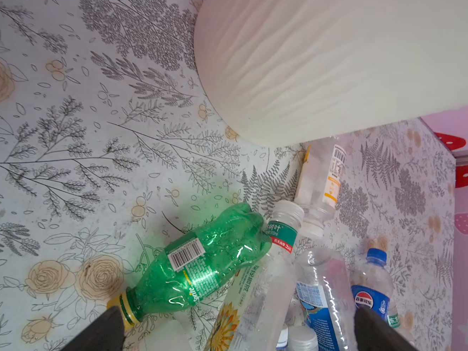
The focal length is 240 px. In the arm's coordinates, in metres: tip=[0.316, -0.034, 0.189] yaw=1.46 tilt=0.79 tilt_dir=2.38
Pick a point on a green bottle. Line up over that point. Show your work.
Green bottle: pixel (204, 257)
Spot straight below the gripper: (155, 264)
Gap right in the picture ≈ 0.039 m
Gap up in the picture ≈ 0.005 m
Picture right, in the arm's axes = (cos(yaw), sin(yaw)) = (cos(1.46), sin(1.46)) = (0.111, 0.994)
Picture up, in the arm's axes = (-sin(yaw), cos(yaw)) = (-0.994, 0.111)
Move = gap right × picture right + gap up × picture up = 0.039 × (0.111, 0.994) + 0.005 × (-0.994, 0.111) = (-0.001, 0.039) m
Target = tip + move = (0.316, -0.034) + (-0.001, 0.039) = (0.315, 0.005) m
Distance to move = √((-0.001)² + 0.039²) = 0.039 m
Lined up before moving (within 0.02 m)? 0.039 ≥ 0.02, so no
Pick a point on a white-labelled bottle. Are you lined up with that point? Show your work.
White-labelled bottle: pixel (322, 172)
Spot straight below the gripper: (155, 264)
Gap right in the picture ≈ 0.219 m
Gap up in the picture ≈ 0.098 m
Picture right, in the arm's axes = (cos(yaw), sin(yaw)) = (cos(1.46), sin(1.46)) = (0.111, 0.994)
Picture up, in the arm's axes = (-sin(yaw), cos(yaw)) = (-0.994, 0.111)
Move = gap right × picture right + gap up × picture up = 0.219 × (0.111, 0.994) + 0.098 × (-0.994, 0.111) = (-0.073, 0.229) m
Target = tip + move = (0.316, -0.034) + (-0.073, 0.229) = (0.243, 0.195) m
Distance to move = √((-0.073)² + 0.229²) = 0.240 m
Lined up (within 0.02 m)? 0.240 ≥ 0.02, so no
